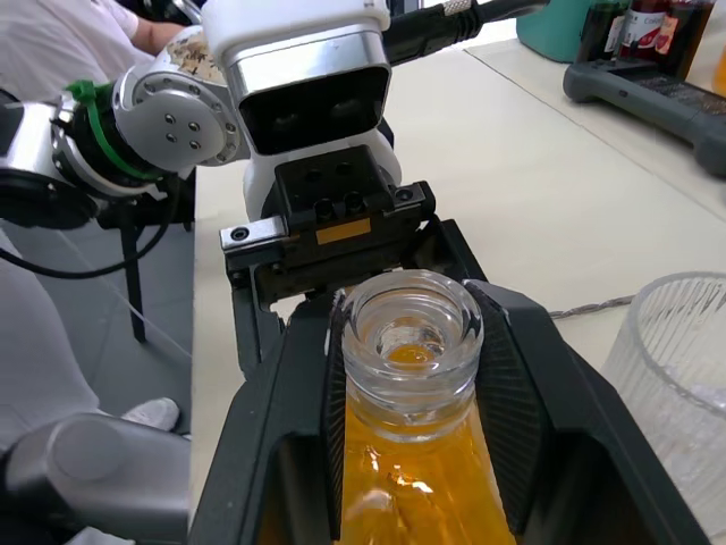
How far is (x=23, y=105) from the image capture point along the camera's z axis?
0.256 meters

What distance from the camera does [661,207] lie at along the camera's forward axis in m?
0.346

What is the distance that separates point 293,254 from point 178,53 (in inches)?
5.22

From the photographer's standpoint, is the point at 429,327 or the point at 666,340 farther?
the point at 666,340

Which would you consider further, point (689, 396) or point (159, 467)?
point (159, 467)

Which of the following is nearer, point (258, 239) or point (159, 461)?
point (258, 239)

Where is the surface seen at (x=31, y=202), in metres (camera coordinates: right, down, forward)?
(-0.193, -0.038, 0.254)

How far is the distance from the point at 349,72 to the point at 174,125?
152mm

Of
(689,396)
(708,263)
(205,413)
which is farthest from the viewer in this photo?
(708,263)

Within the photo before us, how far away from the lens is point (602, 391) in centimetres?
6.3

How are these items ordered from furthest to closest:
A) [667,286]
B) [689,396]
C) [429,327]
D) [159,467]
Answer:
[159,467]
[667,286]
[689,396]
[429,327]

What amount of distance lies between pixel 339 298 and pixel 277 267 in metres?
0.057

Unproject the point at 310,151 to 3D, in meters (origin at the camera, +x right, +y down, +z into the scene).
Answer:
(-0.017, -0.036, 0.140)

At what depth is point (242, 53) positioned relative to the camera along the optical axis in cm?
9.9

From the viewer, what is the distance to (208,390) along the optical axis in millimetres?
255

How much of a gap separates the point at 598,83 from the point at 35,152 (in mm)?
483

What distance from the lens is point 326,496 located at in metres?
0.063

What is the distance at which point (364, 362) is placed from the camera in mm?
81

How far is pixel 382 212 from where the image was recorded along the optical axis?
0.461 feet

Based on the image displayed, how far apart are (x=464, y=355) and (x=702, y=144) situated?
1.296ft

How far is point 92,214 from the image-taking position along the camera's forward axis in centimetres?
27.4

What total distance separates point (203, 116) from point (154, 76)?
1.05 inches

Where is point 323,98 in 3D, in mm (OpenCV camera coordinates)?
(-10, -42, 110)
